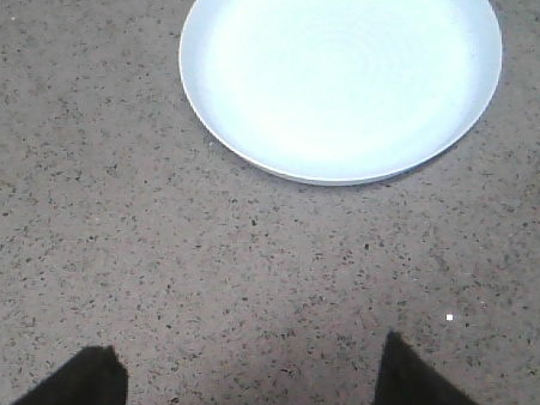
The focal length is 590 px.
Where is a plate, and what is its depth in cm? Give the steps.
Pixel: (329, 90)
Endpoints: (184, 89), (495, 89)
Size in the image = 495 - 184 = 311 px
Physical size ≈ 17.3 cm
Depth = focal length · physical size / size in the image = 590 · 17.3 / 311 = 32.8 cm
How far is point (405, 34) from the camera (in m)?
0.361
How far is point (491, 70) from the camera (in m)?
0.333
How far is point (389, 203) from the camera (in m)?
0.320
